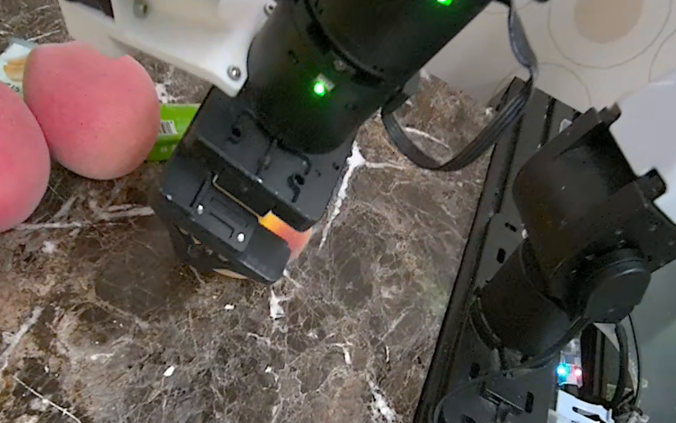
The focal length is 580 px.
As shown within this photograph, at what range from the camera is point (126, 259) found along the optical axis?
14.26 inches

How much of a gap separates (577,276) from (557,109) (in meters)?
0.341

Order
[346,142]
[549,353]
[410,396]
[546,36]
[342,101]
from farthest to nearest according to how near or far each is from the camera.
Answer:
[546,36]
[549,353]
[410,396]
[346,142]
[342,101]

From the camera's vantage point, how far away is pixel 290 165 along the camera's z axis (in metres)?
0.264

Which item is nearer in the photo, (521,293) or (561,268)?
(561,268)

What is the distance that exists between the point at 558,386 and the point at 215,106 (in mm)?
302

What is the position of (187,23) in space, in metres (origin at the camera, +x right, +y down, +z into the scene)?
(-0.062, -0.070, 0.250)

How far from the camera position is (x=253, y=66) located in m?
0.255

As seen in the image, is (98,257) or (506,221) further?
(506,221)

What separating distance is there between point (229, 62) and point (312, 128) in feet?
0.143

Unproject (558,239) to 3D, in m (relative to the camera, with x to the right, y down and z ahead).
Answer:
(0.125, 0.017, 0.339)

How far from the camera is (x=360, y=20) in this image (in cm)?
20.7

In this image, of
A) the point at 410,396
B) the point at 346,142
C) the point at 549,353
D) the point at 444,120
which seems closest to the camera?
the point at 346,142

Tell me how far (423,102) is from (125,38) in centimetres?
36.5

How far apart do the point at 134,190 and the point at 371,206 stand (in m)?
0.178

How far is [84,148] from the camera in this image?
0.348 m

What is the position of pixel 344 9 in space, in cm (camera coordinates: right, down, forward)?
(0.2, -6.1, 20.7)

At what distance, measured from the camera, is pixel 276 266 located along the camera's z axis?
10.78 inches

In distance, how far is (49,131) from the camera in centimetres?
34.3

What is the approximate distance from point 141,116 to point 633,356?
387 millimetres

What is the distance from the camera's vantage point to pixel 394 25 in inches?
8.03

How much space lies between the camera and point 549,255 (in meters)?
0.347

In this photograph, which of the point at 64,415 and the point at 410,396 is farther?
the point at 410,396
